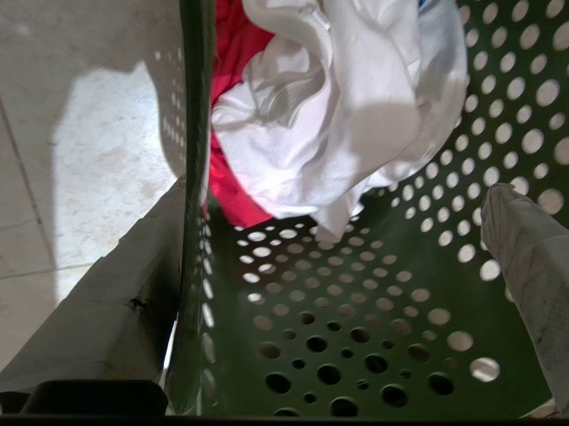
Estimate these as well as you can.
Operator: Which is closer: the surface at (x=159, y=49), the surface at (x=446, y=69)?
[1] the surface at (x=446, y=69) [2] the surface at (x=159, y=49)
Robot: 1
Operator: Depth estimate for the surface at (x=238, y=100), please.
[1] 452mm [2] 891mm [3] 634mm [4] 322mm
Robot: 4
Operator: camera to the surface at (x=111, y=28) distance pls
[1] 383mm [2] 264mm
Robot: 1
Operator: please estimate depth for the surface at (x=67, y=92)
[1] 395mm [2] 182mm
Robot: 1
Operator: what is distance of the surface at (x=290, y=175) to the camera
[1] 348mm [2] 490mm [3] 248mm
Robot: 1
